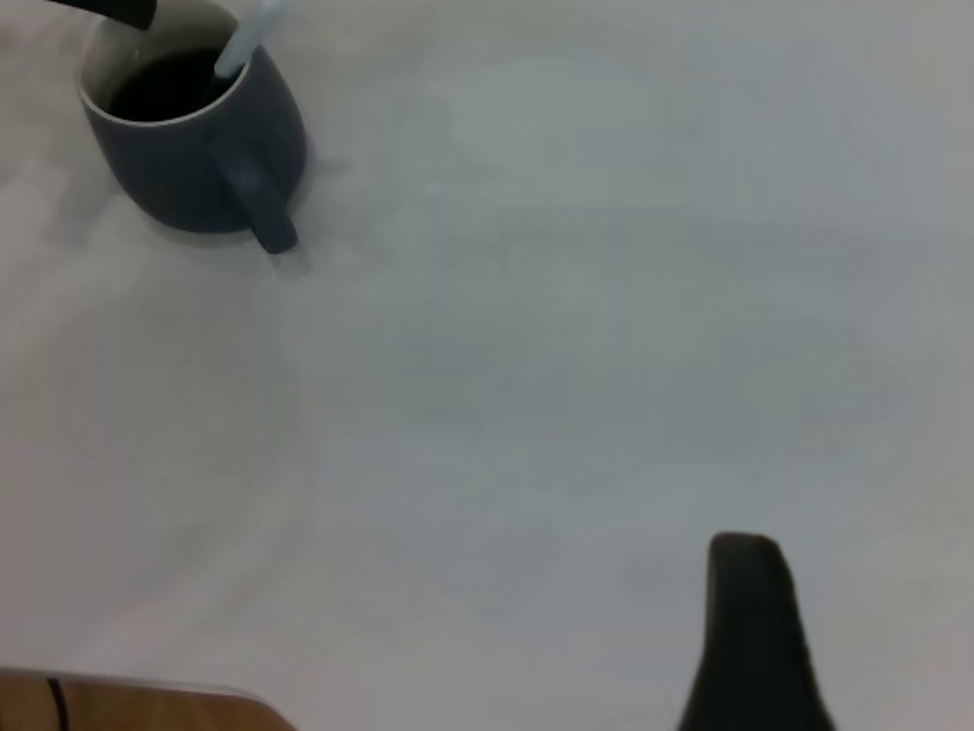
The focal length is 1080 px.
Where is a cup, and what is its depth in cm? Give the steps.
Location: (217, 168)
Opposite edges: (113, 170), (289, 95)
Size in pixels = √((289 − 113)² + (170 − 95)²) = 191 px
Real size ≈ 9.2 cm
Depth = focal length × real size ÷ size in pixels = 1080 × 9.2 ÷ 191 = 52.0 cm
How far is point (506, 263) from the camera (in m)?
0.548
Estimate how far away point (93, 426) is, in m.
0.506
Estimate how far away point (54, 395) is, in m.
0.514
